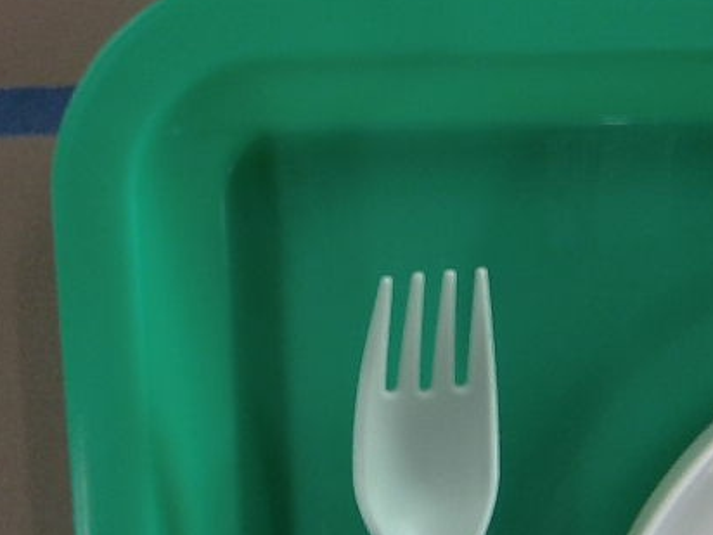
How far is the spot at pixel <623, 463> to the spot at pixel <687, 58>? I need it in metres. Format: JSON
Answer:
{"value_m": 0.086}
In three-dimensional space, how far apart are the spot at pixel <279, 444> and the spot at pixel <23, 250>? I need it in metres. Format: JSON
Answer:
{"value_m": 0.068}
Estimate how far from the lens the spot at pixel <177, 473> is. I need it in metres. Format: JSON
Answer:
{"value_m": 0.155}
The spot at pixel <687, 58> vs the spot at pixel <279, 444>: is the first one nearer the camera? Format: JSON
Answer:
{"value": true}
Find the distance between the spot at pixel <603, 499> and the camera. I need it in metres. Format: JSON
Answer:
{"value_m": 0.174}
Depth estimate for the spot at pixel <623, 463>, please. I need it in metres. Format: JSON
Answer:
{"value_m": 0.173}
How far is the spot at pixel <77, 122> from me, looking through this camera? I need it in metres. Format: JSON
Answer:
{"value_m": 0.137}
